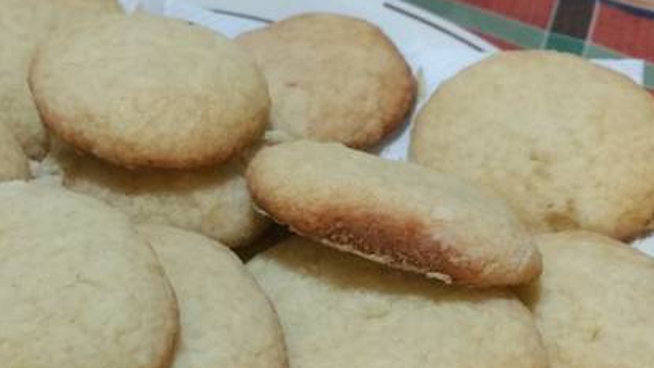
How far is the golden brown cookie at 11,319 from me, looking through this camera (mm)? Leave out the unit.
Answer: 291
Give me the range from the camera to the spot at pixel 35,15. Measure in mm. Leave out the unit.
Answer: 388
What's the distance to the cookie golden edge at 386,237 from the camera position (mm)? Leave out the unit.
Answer: 307
Find the distance between the spot at pixel 69,335 and the camera. Measure in mm. Leave out the unit.
Answer: 289
Between the spot at pixel 45,294 and the spot at pixel 381,107, what's closest to the camera?
Answer: spot at pixel 45,294
What is the distance between the cookie golden edge at 386,237 and the golden brown cookie at 11,319, measured point to point (mm)? Leave out the unit.
Answer: 78
